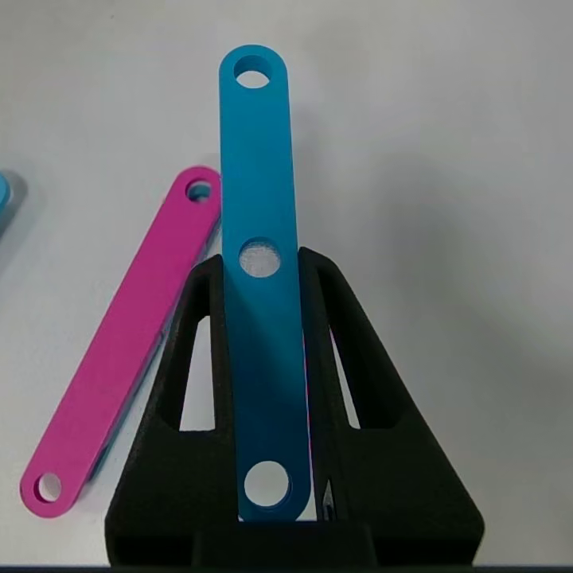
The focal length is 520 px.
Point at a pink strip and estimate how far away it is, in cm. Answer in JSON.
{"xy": [115, 360], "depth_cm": 17.7}
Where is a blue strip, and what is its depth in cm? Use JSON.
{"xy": [257, 164], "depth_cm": 13.0}
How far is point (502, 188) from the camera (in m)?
0.19
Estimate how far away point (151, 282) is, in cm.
18.1
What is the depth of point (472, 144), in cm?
19.0
